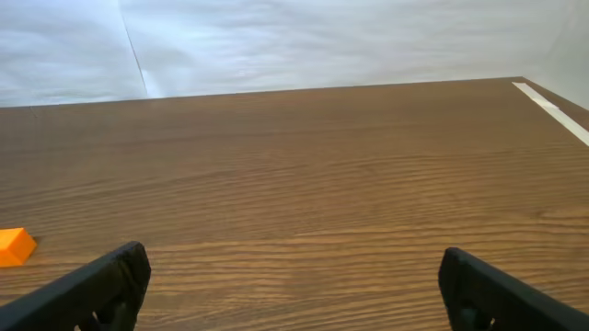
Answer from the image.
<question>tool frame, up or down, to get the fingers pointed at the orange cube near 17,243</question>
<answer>down</answer>
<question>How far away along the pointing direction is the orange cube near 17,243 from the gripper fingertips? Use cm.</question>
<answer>14.6 cm</answer>
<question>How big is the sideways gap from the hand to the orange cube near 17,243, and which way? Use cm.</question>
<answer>27.4 cm left</answer>
